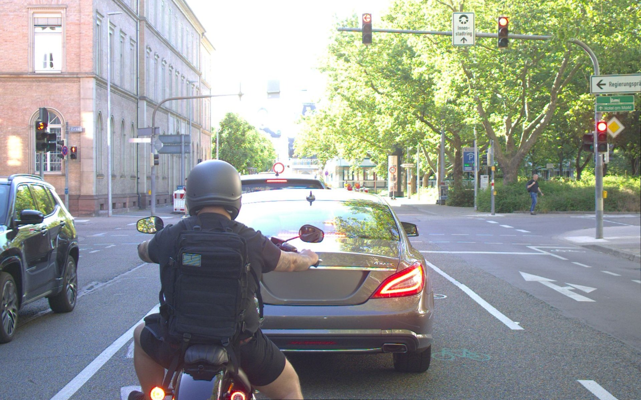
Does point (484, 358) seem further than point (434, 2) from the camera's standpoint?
No

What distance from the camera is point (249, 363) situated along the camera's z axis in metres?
5.04

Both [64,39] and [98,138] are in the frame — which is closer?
[98,138]

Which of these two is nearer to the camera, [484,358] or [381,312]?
[381,312]

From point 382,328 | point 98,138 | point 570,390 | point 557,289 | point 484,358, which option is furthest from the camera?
point 98,138

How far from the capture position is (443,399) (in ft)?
26.5

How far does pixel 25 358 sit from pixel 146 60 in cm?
5108

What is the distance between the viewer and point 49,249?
12206 millimetres

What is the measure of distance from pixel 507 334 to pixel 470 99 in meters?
44.8

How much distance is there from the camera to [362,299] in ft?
26.2

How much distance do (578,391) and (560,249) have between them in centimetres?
1829

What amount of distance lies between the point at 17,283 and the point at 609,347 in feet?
18.4

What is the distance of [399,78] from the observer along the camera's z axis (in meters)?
71.1

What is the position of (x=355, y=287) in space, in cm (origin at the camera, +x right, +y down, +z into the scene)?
(26, 64, 799)

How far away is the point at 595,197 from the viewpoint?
171 ft

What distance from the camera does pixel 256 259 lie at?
5.03 m

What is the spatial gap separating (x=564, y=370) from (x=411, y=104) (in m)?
64.0

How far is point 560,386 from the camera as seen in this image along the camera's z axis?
8617mm

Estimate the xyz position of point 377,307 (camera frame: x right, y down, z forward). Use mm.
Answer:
(417, 780, 8014)

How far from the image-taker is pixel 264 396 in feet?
17.4

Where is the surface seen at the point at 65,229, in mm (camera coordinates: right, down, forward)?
(-2854, 375, 12892)

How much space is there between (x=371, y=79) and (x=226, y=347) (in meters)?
71.6

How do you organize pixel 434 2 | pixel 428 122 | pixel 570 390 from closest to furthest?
pixel 570 390 < pixel 434 2 < pixel 428 122
